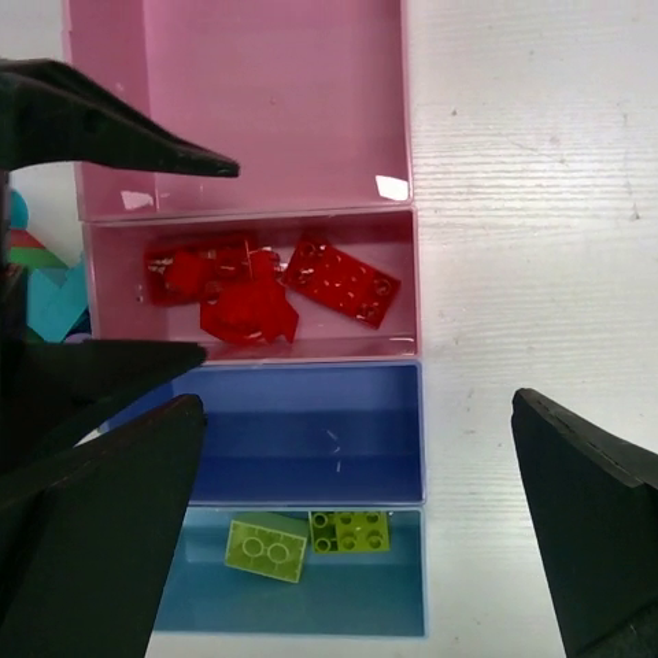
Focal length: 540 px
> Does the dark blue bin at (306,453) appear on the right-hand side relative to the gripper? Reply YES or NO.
NO
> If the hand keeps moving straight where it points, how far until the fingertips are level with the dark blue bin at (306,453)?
8.1 cm
